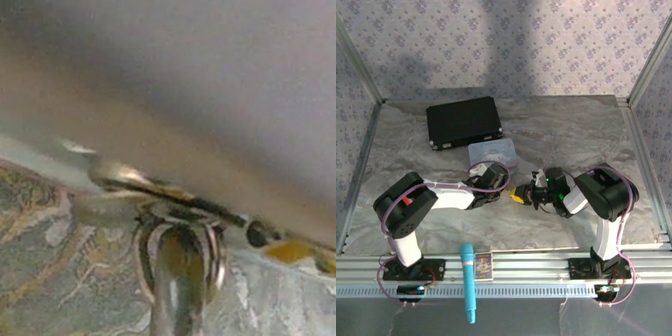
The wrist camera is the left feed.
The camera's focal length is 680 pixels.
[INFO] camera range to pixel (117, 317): 11.9 cm
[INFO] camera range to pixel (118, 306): 11.9 cm
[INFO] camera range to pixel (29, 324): 10.6 cm
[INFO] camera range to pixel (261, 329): 15.0 cm
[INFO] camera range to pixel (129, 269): 11.9 cm
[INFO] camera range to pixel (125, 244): 11.8 cm
